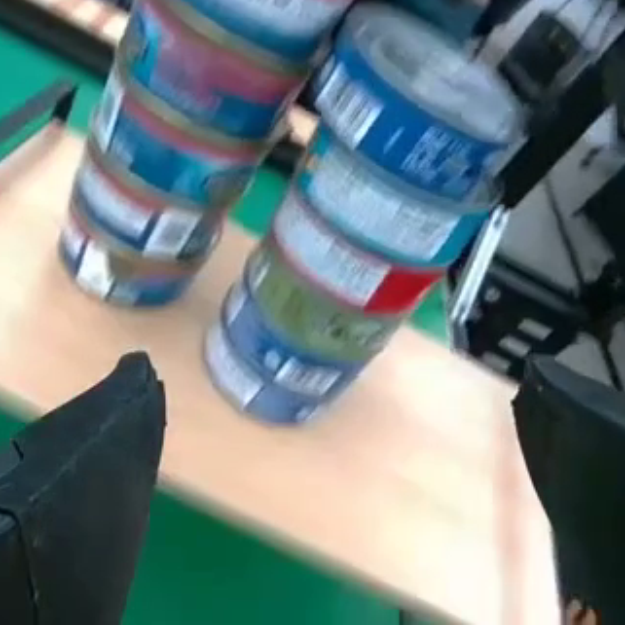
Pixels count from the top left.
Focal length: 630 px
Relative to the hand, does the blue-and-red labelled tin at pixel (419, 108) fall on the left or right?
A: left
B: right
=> B
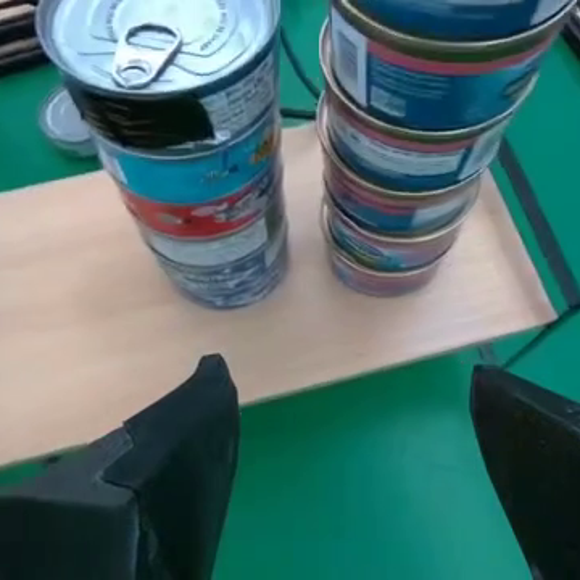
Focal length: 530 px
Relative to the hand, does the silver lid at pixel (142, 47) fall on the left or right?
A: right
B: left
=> B
